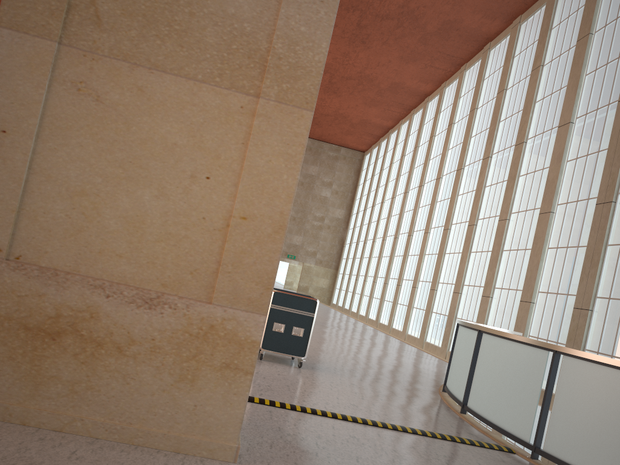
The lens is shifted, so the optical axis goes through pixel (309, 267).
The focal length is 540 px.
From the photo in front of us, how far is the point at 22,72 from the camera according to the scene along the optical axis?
4.94 m

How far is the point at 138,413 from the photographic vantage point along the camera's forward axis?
509 centimetres

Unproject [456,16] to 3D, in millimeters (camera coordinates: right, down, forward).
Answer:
(7802, -13369, 28470)

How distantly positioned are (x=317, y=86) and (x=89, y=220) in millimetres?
2549

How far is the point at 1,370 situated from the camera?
4.93m

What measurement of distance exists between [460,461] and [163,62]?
5992mm

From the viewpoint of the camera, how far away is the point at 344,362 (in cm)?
1393

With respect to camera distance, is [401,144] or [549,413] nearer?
[549,413]

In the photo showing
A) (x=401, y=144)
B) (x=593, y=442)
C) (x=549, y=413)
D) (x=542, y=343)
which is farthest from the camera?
(x=401, y=144)

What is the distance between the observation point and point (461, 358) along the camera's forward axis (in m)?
11.4

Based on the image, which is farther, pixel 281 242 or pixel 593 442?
pixel 593 442

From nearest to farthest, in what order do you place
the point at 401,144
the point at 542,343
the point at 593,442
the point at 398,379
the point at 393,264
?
the point at 593,442
the point at 542,343
the point at 398,379
the point at 393,264
the point at 401,144

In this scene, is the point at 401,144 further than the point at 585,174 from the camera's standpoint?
Yes

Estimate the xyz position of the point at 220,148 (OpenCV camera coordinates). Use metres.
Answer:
(-0.87, -1.16, 5.21)

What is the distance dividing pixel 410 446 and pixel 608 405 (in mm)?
2659

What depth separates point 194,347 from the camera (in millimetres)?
5157

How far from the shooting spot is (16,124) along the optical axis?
4933 mm

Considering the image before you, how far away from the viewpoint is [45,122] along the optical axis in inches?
197

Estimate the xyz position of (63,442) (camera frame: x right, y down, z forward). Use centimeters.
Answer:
(-218, 155, 475)

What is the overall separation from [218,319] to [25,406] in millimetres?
1927

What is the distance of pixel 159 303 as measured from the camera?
5111mm

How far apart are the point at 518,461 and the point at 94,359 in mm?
6070

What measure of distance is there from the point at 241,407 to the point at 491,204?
22.9m
